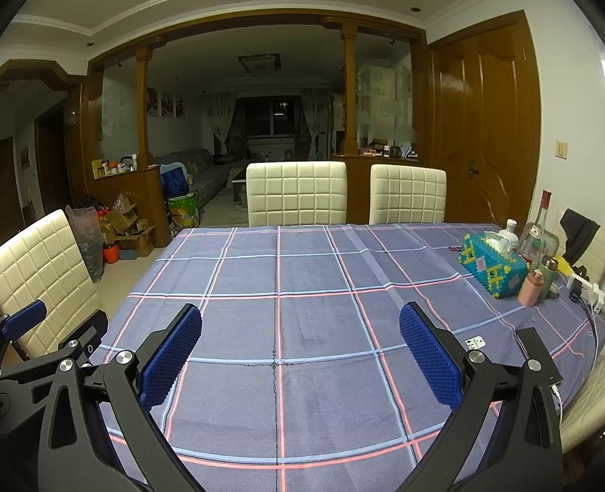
Give me the depth of the beaded teal tissue box @ (493, 269).
0.453 m
Give an estimate of the distance between the spot at pixel (128, 227) and the beaded teal tissue box @ (493, 269).
2.757 m
When you look at this photo, can you tell me which of the two, the spot at pixel (283, 374) or the spot at pixel (128, 227), is positioned farther away from the camera that took it?
The spot at pixel (128, 227)
How far off is the spot at pixel (501, 322) from whoever took this picture?
0.369 m
What is the depth separation between the spot at pixel (503, 248) and the spot at pixel (422, 61), the farther of the two?
1.226 m
